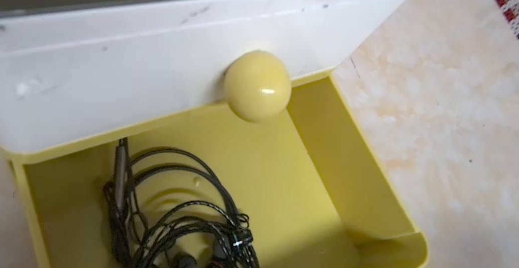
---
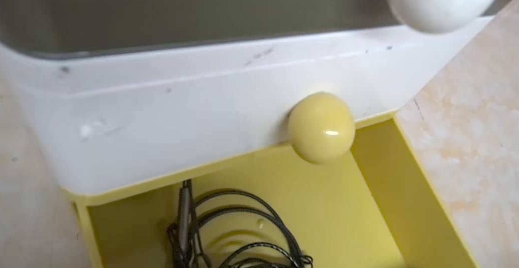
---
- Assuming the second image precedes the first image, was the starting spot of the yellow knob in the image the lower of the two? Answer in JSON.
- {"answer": "yes"}
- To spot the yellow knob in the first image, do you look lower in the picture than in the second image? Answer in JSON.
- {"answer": "no"}
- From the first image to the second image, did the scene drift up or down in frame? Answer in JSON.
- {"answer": "down"}
